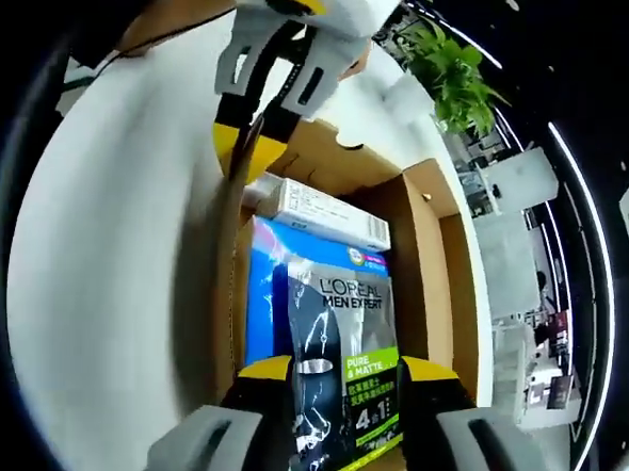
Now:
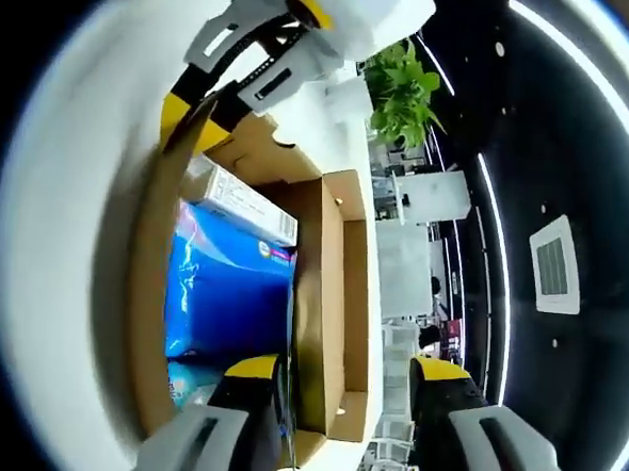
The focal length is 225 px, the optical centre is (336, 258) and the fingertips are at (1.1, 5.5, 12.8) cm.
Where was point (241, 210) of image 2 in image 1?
[322, 218]
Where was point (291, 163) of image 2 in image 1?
[366, 165]
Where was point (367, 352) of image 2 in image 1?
[477, 355]
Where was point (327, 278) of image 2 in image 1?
[428, 279]
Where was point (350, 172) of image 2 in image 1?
[429, 161]
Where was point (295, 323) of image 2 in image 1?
[399, 331]
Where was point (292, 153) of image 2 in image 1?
[363, 155]
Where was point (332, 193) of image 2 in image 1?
[417, 189]
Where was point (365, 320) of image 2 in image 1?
[473, 321]
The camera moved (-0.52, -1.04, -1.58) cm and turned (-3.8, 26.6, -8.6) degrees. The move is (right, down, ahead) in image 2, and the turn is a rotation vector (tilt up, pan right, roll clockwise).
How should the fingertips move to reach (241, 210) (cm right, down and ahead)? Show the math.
In image 1: (322, 218)
Lens distortion: too large to triangulate
Estimated depth: about 15.8 cm
Right of the camera: about -7.2 cm
Down from the camera: about -3.6 cm
Offset = (right, down, depth) - fingertips = (-7.2, -3.6, 15.8) - (1.1, 5.5, 12.8) = (-8.3, -9.1, 3.0) cm
Is that point where the fingertips would close? no
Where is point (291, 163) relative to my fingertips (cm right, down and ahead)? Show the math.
In image 1: (366, 165)
Lens distortion: too large to triangulate
Estimated depth: about 21.4 cm
Right of the camera: about -4.6 cm
Down from the camera: about -9.8 cm
Offset = (right, down, depth) - fingertips = (-4.6, -9.8, 21.4) - (1.1, 5.5, 12.8) = (-5.7, -15.3, 8.6) cm
Is that point where the fingertips would close? no
